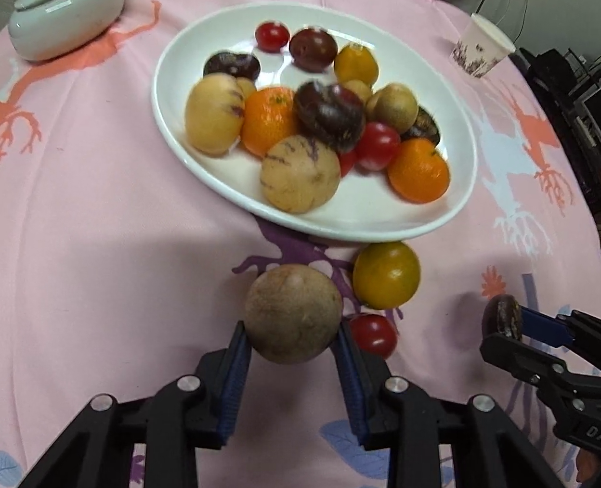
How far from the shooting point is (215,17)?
19.3cm

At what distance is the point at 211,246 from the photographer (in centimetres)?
16.4

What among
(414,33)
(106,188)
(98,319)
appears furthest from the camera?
(414,33)

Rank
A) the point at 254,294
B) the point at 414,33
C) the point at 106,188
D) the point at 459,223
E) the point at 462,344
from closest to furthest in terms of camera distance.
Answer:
1. the point at 254,294
2. the point at 106,188
3. the point at 462,344
4. the point at 459,223
5. the point at 414,33

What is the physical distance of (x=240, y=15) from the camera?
0.676 ft

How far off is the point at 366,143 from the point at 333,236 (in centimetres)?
6.6

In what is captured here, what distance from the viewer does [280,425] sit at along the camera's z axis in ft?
0.460

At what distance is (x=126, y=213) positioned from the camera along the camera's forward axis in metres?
0.155

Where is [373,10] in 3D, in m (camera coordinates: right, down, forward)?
(0.103, -0.320, 0.303)

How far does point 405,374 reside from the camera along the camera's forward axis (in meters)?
0.165

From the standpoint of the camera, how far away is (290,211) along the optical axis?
0.152 meters

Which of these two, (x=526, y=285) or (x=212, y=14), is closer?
(x=212, y=14)

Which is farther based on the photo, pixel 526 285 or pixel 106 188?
pixel 526 285

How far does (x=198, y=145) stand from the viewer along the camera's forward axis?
0.500 ft

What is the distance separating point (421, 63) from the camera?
9.44 inches

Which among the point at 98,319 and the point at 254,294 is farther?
the point at 98,319

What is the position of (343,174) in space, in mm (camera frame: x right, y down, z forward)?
(26, -42, 177)

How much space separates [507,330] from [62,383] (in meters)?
0.254

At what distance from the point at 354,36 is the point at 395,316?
0.267 meters

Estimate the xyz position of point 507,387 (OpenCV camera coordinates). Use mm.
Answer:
(176, 118, 182)

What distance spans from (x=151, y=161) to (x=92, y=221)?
0.054 meters

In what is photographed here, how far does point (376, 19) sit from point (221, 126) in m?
0.311

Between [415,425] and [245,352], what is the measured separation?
0.065 m
